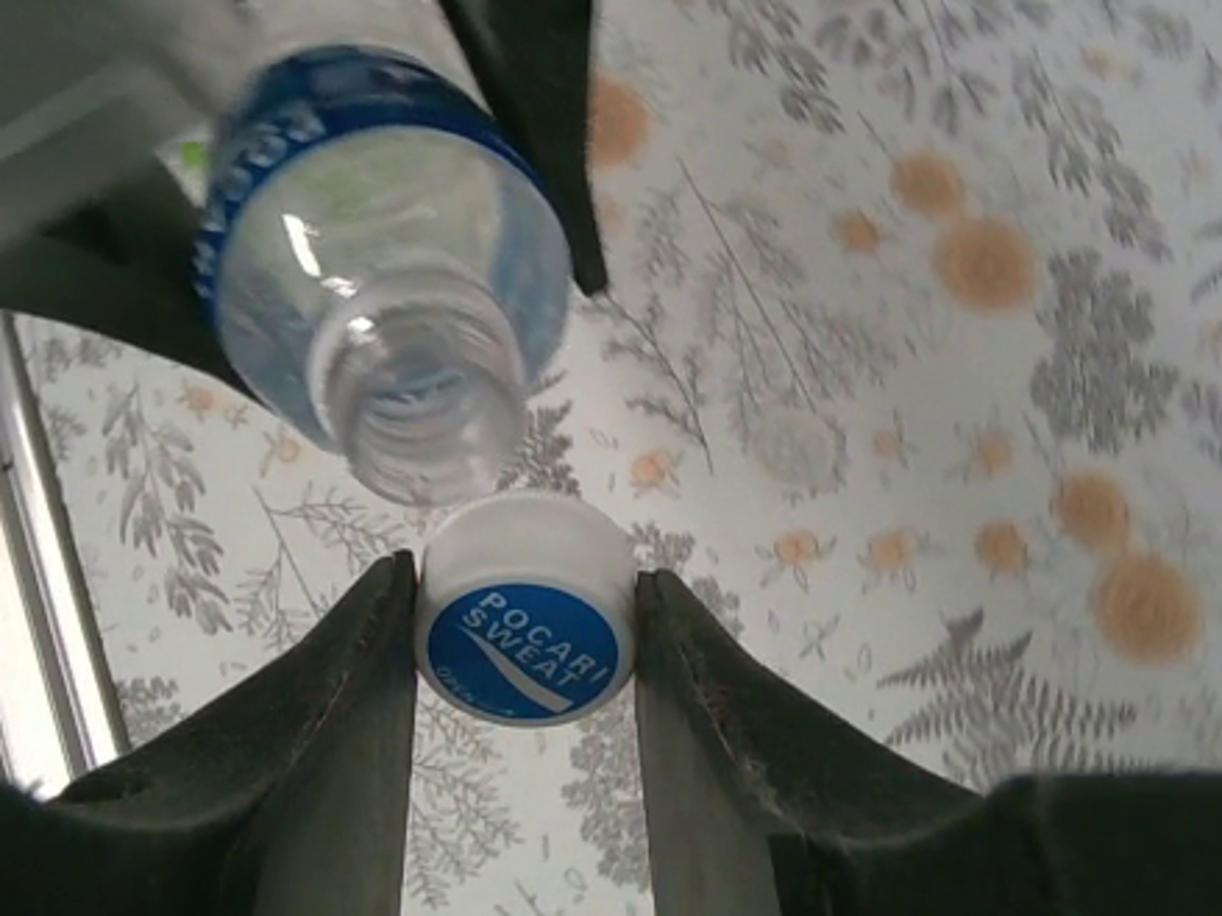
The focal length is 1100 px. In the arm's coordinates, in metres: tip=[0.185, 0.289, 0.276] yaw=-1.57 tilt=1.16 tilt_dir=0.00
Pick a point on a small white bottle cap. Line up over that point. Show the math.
Small white bottle cap: pixel (527, 572)
Spot straight below the gripper: (529, 590)
Gap right in the picture ≈ 0.001 m
Gap up in the picture ≈ 0.000 m
Picture right, in the arm's axes = (cos(yaw), sin(yaw)) = (cos(-1.57), sin(-1.57)) = (0.001, -1.000)
Picture up, in the arm's axes = (-sin(yaw), cos(yaw)) = (1.000, 0.001)
Move = gap right × picture right + gap up × picture up = 0.001 × (0.001, -1.000) + 0.000 × (1.000, 0.001) = (0.000, -0.001) m
Goal = tip + move = (0.185, 0.289) + (0.000, -0.001) = (0.185, 0.288) m
Distance to move = √(0.000² + (-0.001)²) = 0.001 m
Lined up already (within 0.02 m)? 0.001 < 0.02, so yes
